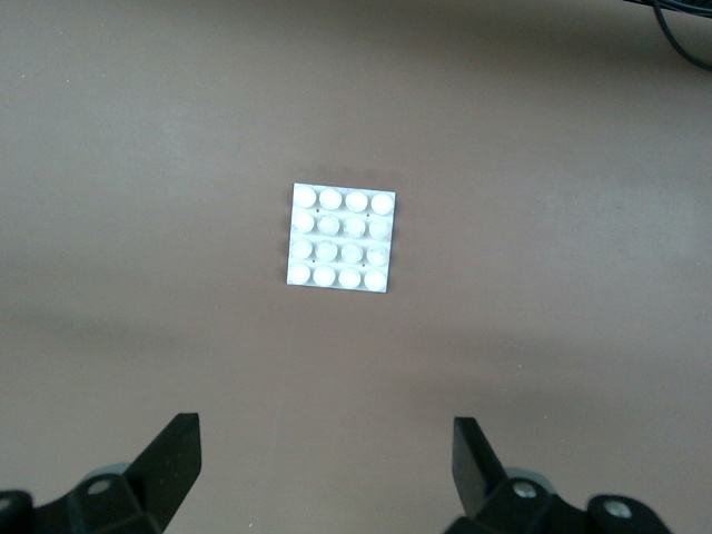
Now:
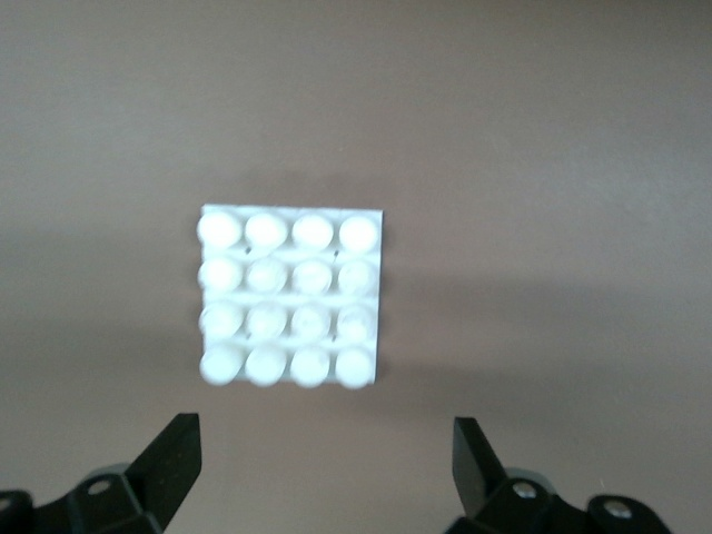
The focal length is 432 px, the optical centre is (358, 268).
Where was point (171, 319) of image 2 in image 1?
[270, 249]
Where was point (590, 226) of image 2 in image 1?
[515, 207]
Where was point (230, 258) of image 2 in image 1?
[309, 213]
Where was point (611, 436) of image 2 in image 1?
[525, 335]
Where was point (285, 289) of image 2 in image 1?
[338, 233]
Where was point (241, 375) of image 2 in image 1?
[309, 282]
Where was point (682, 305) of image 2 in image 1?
[568, 257]
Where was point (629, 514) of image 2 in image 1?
on the gripper
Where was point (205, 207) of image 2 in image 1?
[295, 184]
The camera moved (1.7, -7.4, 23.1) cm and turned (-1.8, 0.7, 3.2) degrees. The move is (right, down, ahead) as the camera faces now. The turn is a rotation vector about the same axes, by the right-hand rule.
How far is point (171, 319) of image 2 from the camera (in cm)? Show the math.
Same point in image 1: (270, 249)
Lens distortion: small
Without the rotation = (270, 249) rotated by (1.8, -0.7, -3.2) degrees = (263, 240)
Parallax in x = 263 - 171 = 92 px
Pixels from centre = 263 - 358 = -95 px
Depth = (focal length * move right - pixels from centre * move ahead) / parallax = (432 * 1.7 - (-95) * 23.1) / 92 = (734.4 - (-2194.5)) / 92 = 2928.9 / 92 = 31.8 cm
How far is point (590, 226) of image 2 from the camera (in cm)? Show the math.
Same point in image 1: (515, 207)
Lens distortion: small
Without the rotation = (515, 207) rotated by (1.8, -0.7, -3.2) degrees = (506, 185)
Parallax in x = 506 - 590 = -84 px
Pixels from centre = 506 - 358 = 148 px
Depth = (focal length * move right - pixels from centre * move ahead) / parallax = (432 * 1.7 - 148 * 23.1) / (-84) = (734.4 - 3418.8) / (-84) = -2684.4 / (-84) = 32.0 cm
